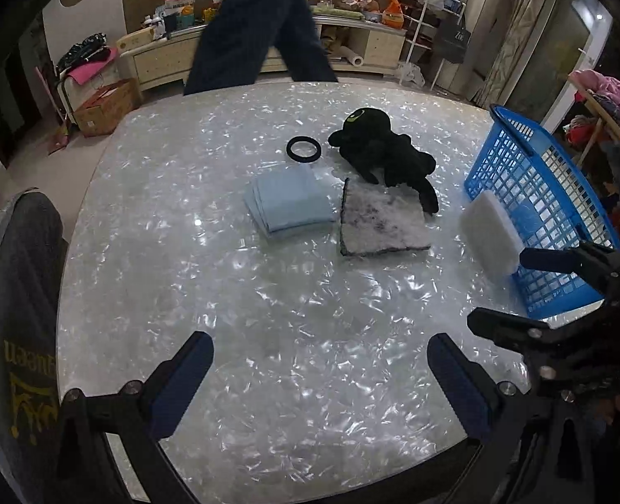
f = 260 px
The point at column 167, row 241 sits 230 mm from the camera.
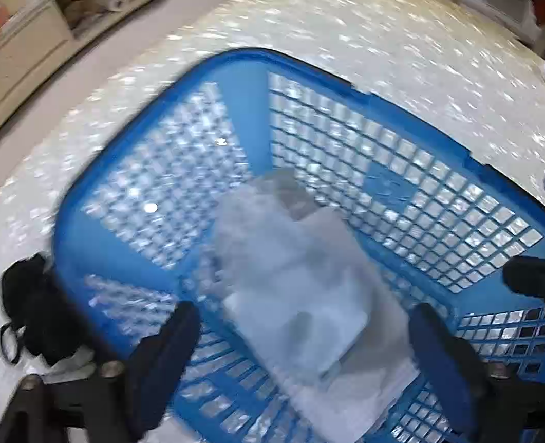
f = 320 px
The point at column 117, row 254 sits 183 mm from the camera.
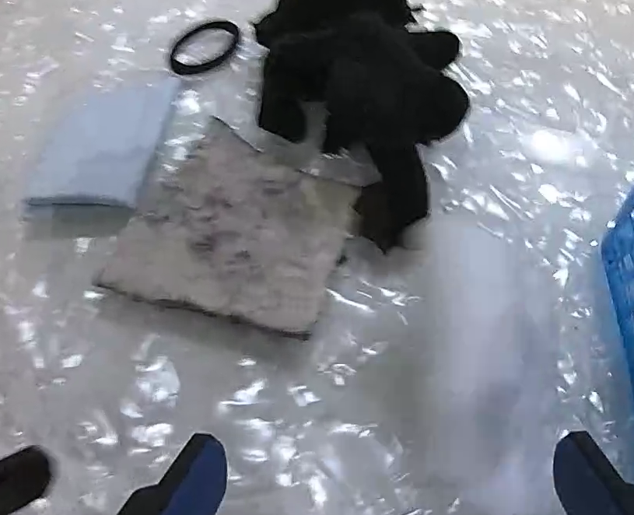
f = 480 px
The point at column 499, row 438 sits 143 mm from the camera.
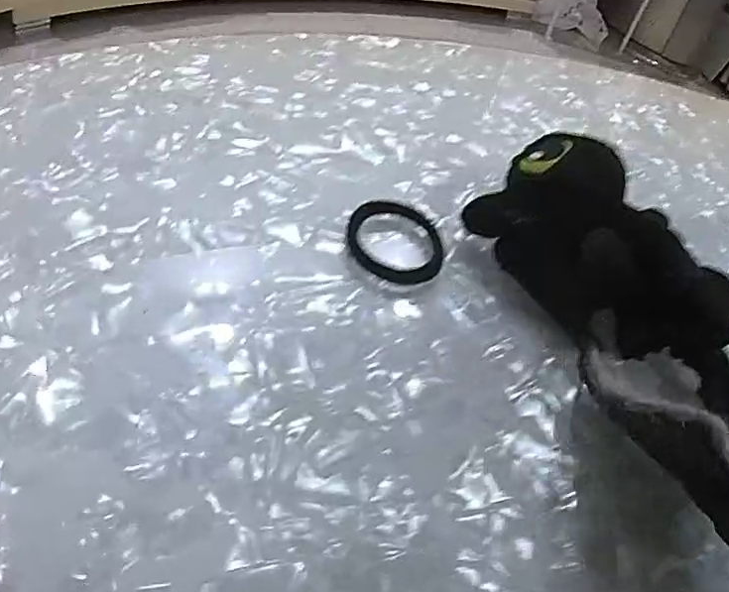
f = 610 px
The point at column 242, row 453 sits 197 mm from the camera.
